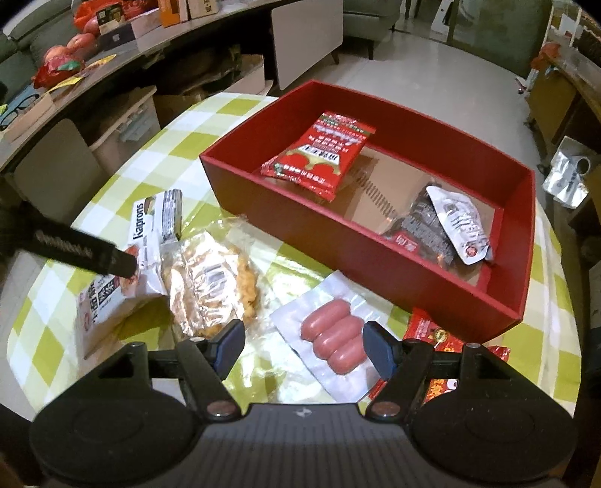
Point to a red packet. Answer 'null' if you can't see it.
(432,334)
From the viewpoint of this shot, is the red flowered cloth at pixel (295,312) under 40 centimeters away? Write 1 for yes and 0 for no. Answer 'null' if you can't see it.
null
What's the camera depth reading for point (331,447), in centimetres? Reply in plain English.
In this image, the depth of point (331,447) is roughly 4 centimeters.
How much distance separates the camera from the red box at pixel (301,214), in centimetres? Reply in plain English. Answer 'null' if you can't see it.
By my estimate, the red box at pixel (301,214) is 20 centimeters from the camera.
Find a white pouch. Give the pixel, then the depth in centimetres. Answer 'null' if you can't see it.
(458,222), 22 centimeters
